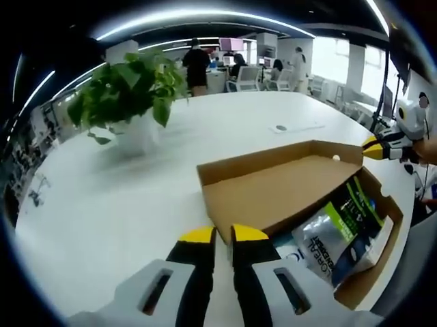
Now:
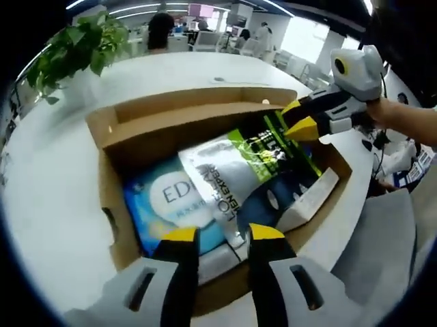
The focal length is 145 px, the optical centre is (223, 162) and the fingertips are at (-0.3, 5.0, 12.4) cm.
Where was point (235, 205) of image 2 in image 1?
[331, 264]
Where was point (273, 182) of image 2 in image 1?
[354, 241]
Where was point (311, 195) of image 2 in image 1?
[376, 243]
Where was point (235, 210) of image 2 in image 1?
[331, 268]
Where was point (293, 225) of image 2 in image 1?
[363, 269]
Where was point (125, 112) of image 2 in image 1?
[212, 173]
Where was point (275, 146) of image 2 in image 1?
[354, 210]
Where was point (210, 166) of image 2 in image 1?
[315, 239]
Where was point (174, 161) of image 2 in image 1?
[284, 236]
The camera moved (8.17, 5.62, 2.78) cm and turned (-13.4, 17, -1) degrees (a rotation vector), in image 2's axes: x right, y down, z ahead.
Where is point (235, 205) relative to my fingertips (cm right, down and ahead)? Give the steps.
Match in image 1: (331, 264)
Lens distortion: too large to triangulate
Depth: about 14.1 cm
Right of the camera = (x - centre x) * depth / focal length = (235 - 223) * 14.1 / 145 = 1.2 cm
Down from the camera = (y - centre y) * depth / focal length = (205 - 162) * 14.1 / 145 = 4.2 cm
From the fingertips = (right, down, depth) - fingertips = (1.2, 4.2, 14.1) - (-0.3, 5.0, 12.4) = (1.5, -0.8, 1.7) cm
Between the fingers? no
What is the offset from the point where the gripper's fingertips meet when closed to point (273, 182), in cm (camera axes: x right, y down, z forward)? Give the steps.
Match in image 1: (354, 241)
Lens distortion: too large to triangulate
Depth: about 15.8 cm
Right of the camera: about 5.7 cm
Down from the camera: about 2.4 cm
From the fingertips = (right, down, depth) - fingertips = (5.7, 2.4, 15.8) - (-0.3, 5.0, 12.4) = (6.0, -2.6, 3.4) cm
Between the fingers? no
